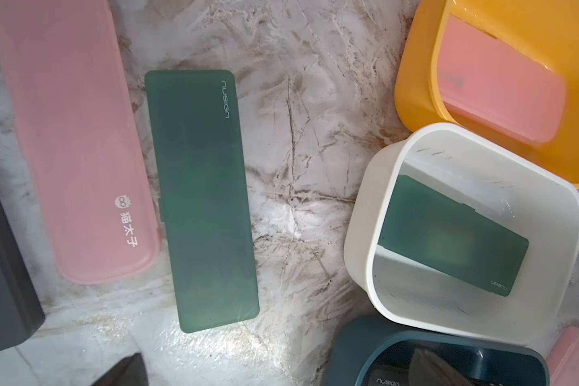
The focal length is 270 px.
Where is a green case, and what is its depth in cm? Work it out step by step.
Pixel: (454, 239)
Edges: (438, 270), (466, 205)
Size in the image = √((466 − 438)² + (270 − 205)²) = 71 px
Actual size ≈ 7.2 cm
Distance = focal length × actual size ÷ size in the image = 270 × 7.2 ÷ 71 = 27.4 cm
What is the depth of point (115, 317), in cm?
23.4
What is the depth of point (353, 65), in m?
0.272
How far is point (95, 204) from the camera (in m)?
0.206
